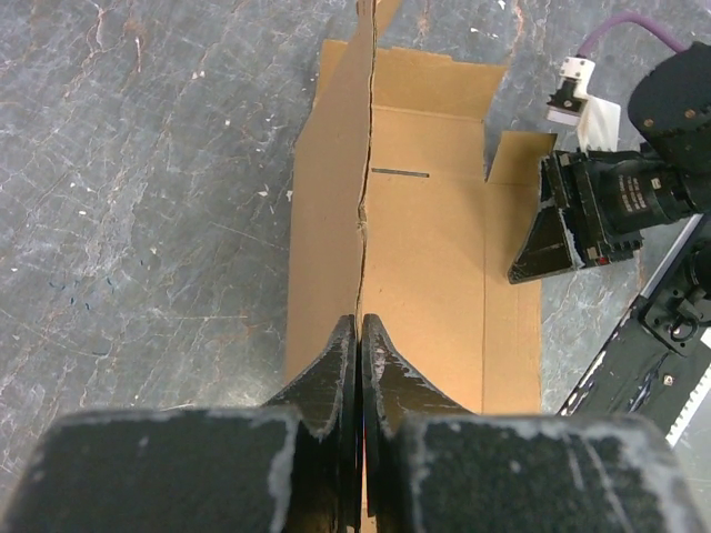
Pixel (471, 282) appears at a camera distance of 43.3 cm.
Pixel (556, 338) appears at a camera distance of 45.1 cm.
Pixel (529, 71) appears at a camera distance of 47.0 cm.
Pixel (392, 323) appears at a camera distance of 41.3 cm.
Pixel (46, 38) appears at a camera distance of 38.7 cm.
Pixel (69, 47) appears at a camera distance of 39.0 cm.
